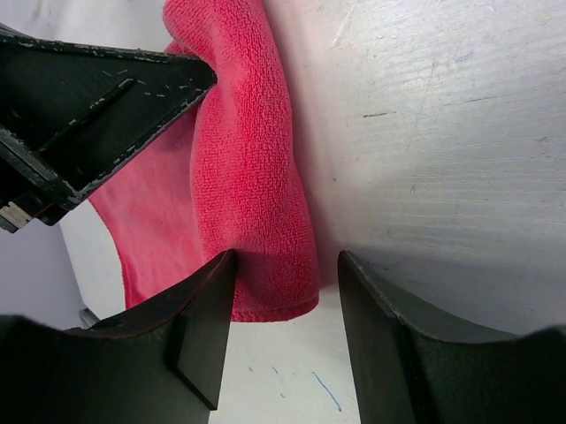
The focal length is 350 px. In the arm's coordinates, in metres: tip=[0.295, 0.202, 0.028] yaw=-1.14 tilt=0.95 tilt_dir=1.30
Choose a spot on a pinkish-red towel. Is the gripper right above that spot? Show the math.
Pinkish-red towel: at (215, 187)
Spot straight below the gripper: (286, 259)
Gap right in the picture ≈ -0.026 m
Gap up in the picture ≈ 0.029 m
Picture right, in the arm's axes = (cos(yaw), sin(yaw)) = (cos(-1.14), sin(-1.14)) = (0.418, -0.909)
Picture up, in the arm's axes = (-sin(yaw), cos(yaw)) = (0.909, 0.418)
Move = gap right * picture right + gap up * picture up = -0.026 * (0.418, -0.909) + 0.029 * (0.909, 0.418) = (0.015, 0.036) m
Target = tip + move = (0.295, 0.202) + (0.015, 0.036) = (0.310, 0.238) m
Distance to move = sqrt(0.015^2 + 0.036^2) = 0.039 m
Lined up (within 0.02 m)? 0.039 >= 0.02, so no
